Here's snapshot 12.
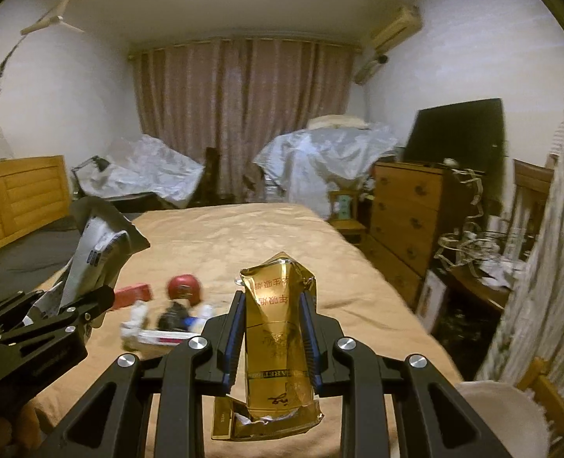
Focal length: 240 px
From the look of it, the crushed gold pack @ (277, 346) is 9.8 centimetres from the camera.
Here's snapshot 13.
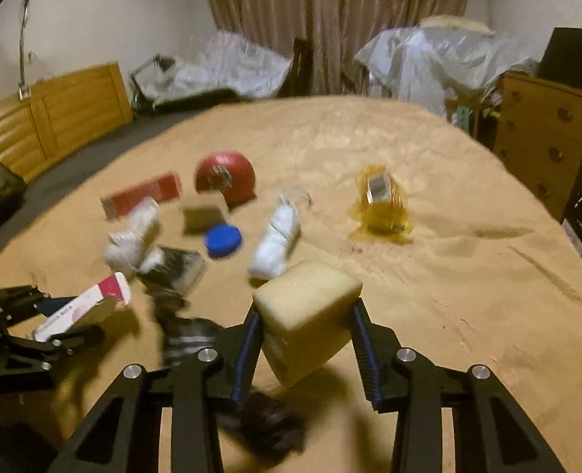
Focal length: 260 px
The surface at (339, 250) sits 22.4 centimetres from the camera.
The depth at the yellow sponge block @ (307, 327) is 9.6 centimetres.
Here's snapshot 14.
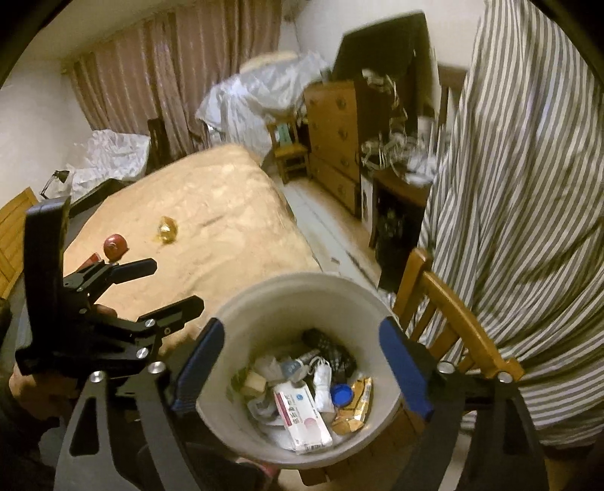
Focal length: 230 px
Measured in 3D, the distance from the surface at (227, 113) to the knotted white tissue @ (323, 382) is 217.1 centimetres.
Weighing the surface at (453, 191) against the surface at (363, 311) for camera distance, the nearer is the surface at (363, 311).
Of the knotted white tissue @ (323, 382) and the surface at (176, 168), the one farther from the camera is the surface at (176, 168).
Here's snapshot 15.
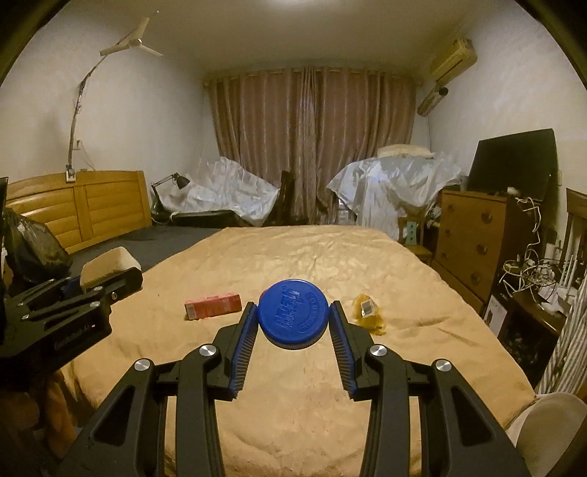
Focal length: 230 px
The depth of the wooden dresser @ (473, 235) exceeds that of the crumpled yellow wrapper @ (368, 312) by 65.0 centimetres.
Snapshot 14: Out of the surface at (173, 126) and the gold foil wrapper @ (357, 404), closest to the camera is the gold foil wrapper @ (357, 404).
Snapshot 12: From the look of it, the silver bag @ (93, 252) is 11.9 centimetres from the camera.
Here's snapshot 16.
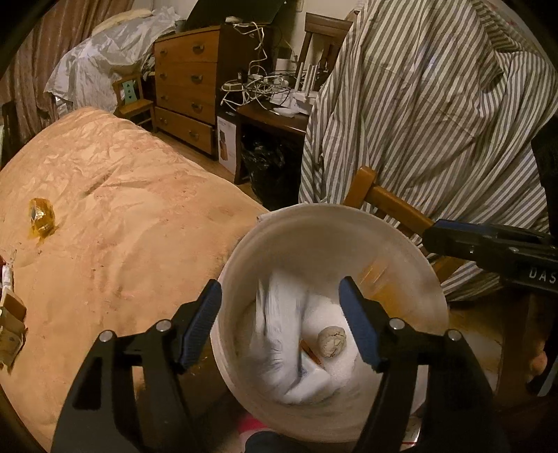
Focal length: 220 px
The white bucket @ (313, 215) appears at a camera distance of 25.7 centimetres.
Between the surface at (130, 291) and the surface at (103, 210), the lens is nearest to the surface at (130, 291).
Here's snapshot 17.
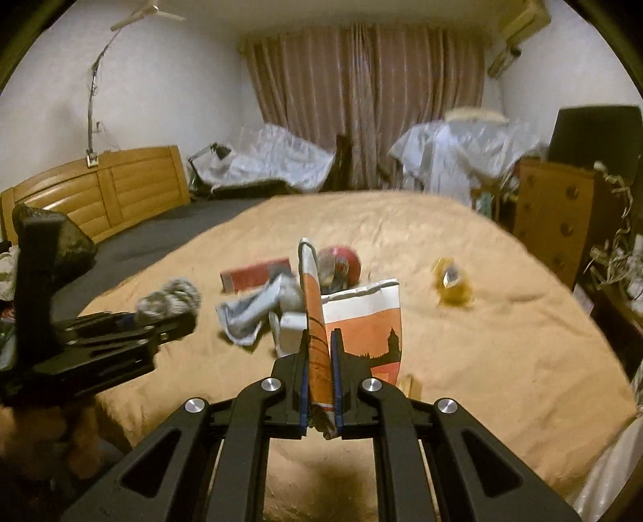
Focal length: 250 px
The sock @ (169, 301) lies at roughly 15.4 centimetres from the camera.
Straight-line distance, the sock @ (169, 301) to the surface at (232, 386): 13.5 centimetres.
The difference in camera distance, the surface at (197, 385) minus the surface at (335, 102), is -192.1 centimetres.
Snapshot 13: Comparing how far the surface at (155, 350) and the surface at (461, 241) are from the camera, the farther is the surface at (461, 241).
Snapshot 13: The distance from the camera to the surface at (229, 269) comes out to 21.8 centimetres.
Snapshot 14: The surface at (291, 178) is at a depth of 205.2 centimetres.
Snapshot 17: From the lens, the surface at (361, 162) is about 234.1 centimetres away.
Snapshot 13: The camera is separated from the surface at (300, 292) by 10.3 centimetres.
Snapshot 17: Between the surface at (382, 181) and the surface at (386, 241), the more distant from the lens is the surface at (382, 181).
